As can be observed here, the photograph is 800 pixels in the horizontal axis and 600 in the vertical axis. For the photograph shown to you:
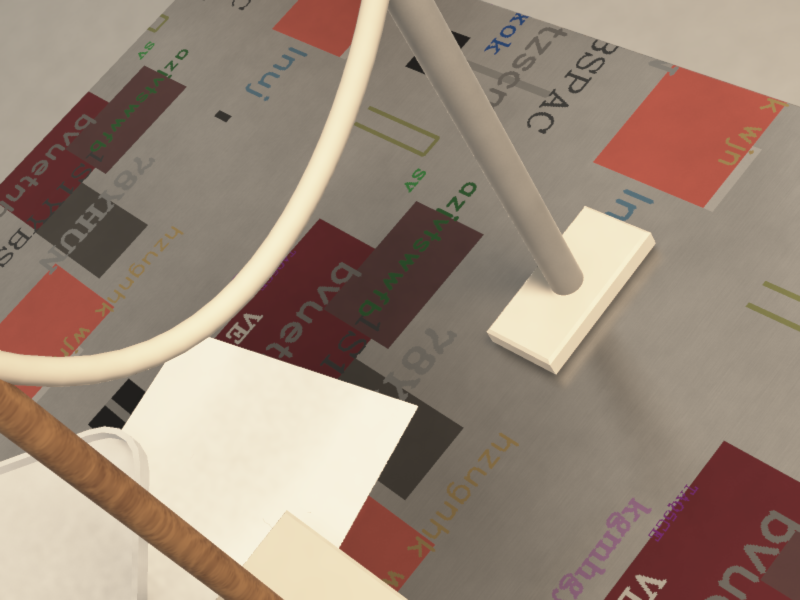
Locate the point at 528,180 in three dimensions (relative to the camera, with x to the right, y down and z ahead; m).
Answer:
(0.069, -0.064, 0.707)

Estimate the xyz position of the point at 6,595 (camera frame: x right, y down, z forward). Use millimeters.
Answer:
(-254, 191, 846)

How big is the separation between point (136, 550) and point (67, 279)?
0.896ft

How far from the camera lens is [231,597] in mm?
667

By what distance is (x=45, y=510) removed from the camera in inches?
34.39

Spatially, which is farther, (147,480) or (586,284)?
(147,480)

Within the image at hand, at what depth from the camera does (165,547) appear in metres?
0.621

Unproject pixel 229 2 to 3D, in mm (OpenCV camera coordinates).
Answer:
(-146, -254, 1119)

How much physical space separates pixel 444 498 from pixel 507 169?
19.5 centimetres

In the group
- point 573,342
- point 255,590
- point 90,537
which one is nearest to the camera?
point 255,590

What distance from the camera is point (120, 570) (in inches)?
32.21

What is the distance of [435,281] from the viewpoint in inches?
33.36

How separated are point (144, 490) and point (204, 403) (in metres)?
0.269

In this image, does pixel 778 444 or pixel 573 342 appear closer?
pixel 778 444

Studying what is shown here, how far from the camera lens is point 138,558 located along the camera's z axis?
0.808m

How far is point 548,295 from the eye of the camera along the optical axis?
783 mm

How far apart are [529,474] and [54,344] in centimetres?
40.6

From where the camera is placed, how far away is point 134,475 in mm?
847

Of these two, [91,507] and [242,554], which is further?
[91,507]

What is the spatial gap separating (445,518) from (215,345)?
9.23 inches

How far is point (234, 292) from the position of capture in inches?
23.51

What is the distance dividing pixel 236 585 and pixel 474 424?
182 mm

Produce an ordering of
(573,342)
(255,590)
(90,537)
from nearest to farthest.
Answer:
(255,590) < (573,342) < (90,537)
